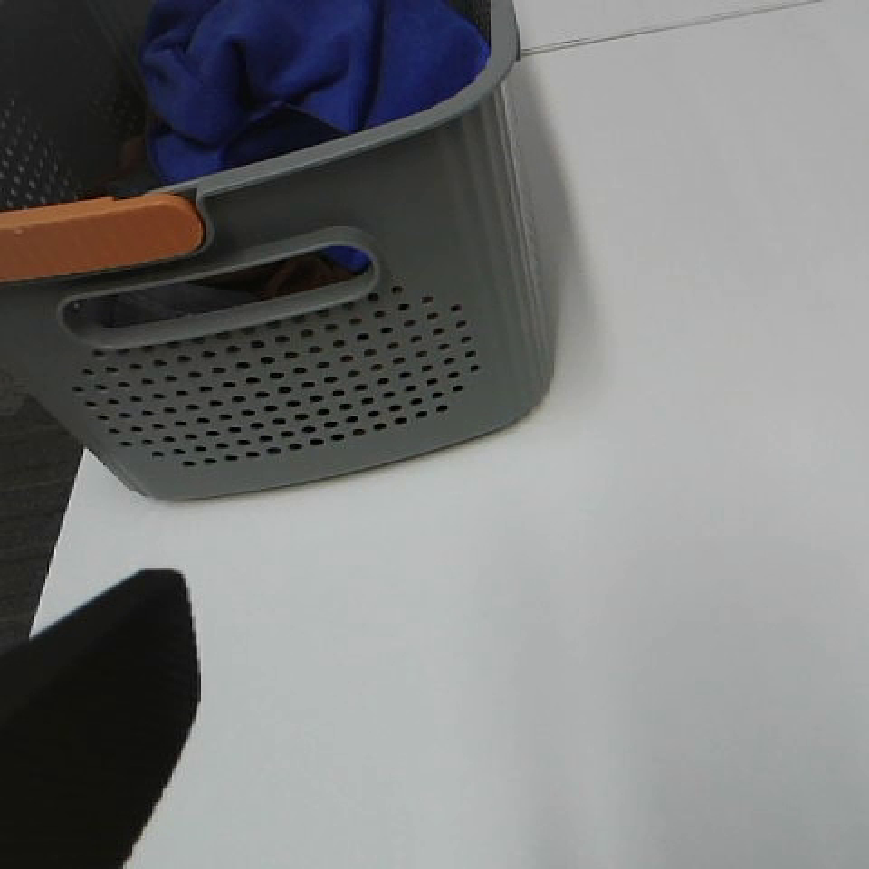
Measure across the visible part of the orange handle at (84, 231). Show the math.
Physical size ≈ 2.4 cm
Opposite edges: (81, 202), (90, 272)
Apparent size = √((90 − 81)² + (272 − 202)²) = 71 px
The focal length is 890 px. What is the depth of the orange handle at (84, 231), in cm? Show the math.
Depth = focal length × physical size / apparent size = 890 × 2.4 / 71 = 30.1 cm
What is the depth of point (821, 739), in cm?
34.0
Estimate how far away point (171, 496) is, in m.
0.441
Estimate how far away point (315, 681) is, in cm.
38.3
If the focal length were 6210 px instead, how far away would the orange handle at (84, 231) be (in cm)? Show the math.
Depth = focal length × physical size / apparent size = 6210 × 2.4 / 71 = 209.9 cm
